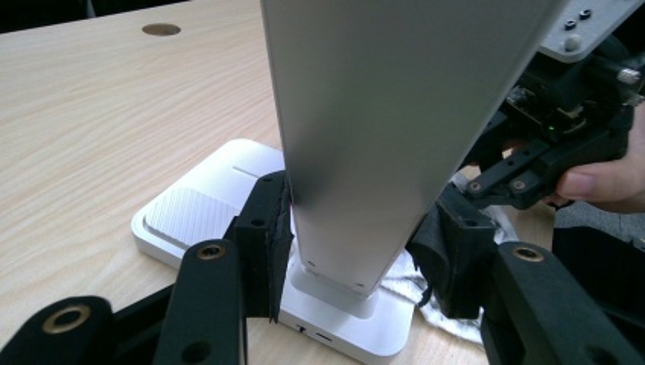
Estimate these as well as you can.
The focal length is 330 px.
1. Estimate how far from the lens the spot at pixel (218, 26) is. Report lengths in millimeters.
492 mm
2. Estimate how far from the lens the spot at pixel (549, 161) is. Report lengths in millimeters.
174 mm
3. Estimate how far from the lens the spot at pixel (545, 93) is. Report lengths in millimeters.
167 mm
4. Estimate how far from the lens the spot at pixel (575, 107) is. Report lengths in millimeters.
168 mm
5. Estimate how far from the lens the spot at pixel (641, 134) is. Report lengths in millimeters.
191 mm
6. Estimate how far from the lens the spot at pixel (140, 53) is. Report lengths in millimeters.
393 mm
